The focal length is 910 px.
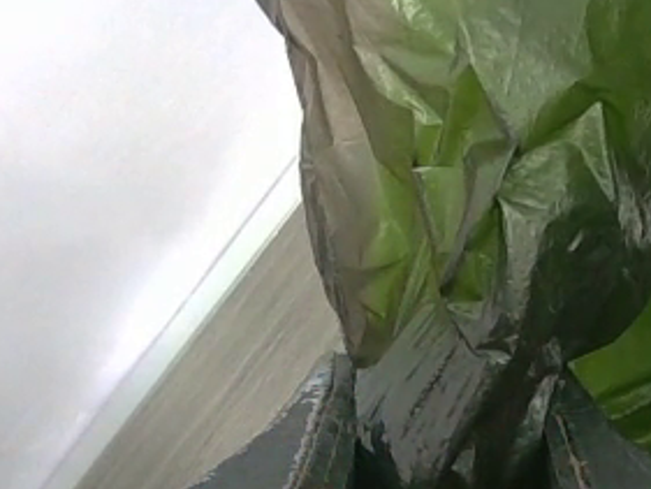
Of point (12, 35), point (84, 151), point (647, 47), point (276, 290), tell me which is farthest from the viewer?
point (276, 290)

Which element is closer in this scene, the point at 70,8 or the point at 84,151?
the point at 70,8

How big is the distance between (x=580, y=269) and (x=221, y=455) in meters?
0.510

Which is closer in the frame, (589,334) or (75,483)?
(589,334)

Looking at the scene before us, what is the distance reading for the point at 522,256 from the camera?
0.110 meters

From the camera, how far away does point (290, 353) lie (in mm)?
590

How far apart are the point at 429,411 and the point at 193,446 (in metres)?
0.521

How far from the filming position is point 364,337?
117 mm

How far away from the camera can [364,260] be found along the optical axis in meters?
0.117

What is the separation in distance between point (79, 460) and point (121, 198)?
0.670 feet

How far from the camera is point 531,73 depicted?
0.113 metres

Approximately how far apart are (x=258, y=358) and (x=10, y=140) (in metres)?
0.201

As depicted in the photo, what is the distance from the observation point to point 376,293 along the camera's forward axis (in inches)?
4.58

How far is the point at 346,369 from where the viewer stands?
13.0 centimetres

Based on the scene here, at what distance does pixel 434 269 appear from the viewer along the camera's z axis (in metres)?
0.112

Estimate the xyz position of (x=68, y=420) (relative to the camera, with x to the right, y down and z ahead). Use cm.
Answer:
(-17.6, 12.3, 66.2)

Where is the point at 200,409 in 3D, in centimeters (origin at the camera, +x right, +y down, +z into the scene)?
(-8.0, 10.8, 61.5)

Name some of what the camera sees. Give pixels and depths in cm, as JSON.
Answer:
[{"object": "trash bag", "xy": [487, 49], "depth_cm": 11.3}]
